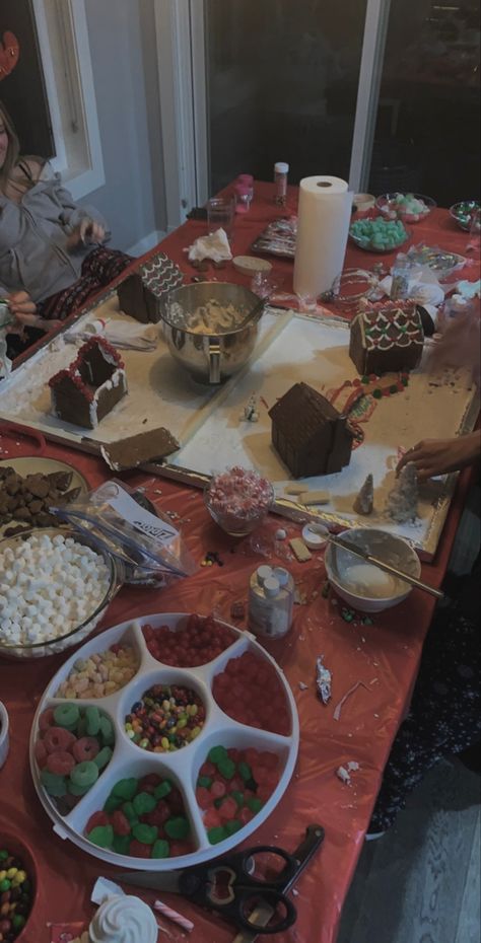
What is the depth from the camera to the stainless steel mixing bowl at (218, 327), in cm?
173.0
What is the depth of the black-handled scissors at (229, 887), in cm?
86.0
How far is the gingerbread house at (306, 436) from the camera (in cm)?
144.9
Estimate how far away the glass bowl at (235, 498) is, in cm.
132.0
